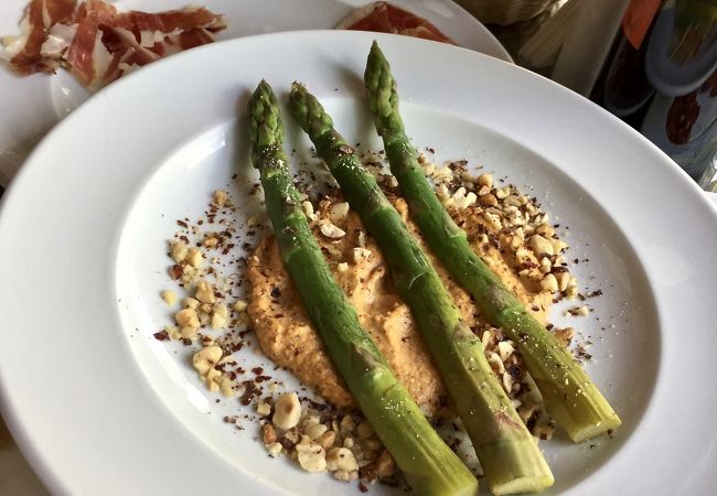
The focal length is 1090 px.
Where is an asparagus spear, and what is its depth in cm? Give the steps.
Position in the image: (480, 280)
Edges: (364, 75), (592, 435)
Size in the image = sqrt((592 - 364)^2 + (435 - 75)^2) = 426 px
Real size ≈ 15.5 cm
Depth = focal length * real size / size in the image = 1090 * 15.5 / 426 = 39.7 cm
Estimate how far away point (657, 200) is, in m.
0.443
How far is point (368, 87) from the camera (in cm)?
45.6
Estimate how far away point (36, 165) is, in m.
0.389
